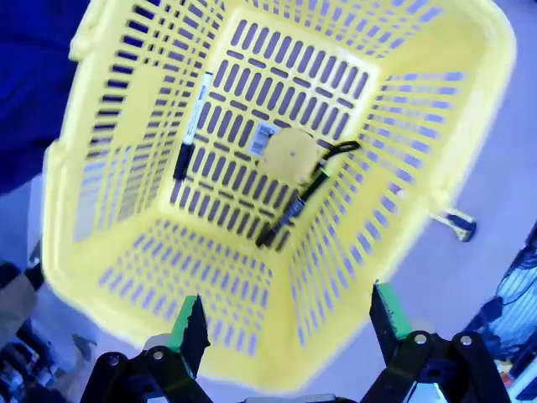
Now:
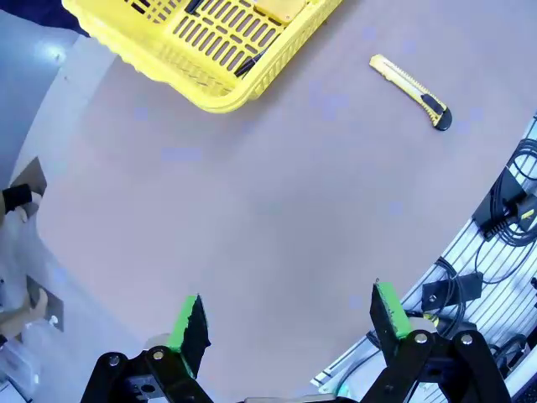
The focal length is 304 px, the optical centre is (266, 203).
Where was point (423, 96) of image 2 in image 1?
[451, 217]
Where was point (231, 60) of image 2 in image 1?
[248, 228]
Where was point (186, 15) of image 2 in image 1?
[177, 181]
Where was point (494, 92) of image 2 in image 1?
[518, 180]
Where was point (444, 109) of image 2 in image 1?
[470, 222]
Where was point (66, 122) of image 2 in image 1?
hidden
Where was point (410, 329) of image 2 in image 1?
on the gripper
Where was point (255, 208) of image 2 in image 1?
hidden
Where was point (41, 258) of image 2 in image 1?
[80, 318]
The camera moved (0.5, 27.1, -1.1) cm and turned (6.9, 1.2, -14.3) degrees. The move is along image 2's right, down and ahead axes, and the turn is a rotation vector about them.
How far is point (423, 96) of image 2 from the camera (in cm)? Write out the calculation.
In image 1: (451, 217)
Lens distortion: too large to triangulate
Depth by eye: about 36.2 cm
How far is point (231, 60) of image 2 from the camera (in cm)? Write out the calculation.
In image 1: (248, 228)
Lens distortion: too large to triangulate
Depth by eye: about 39.1 cm
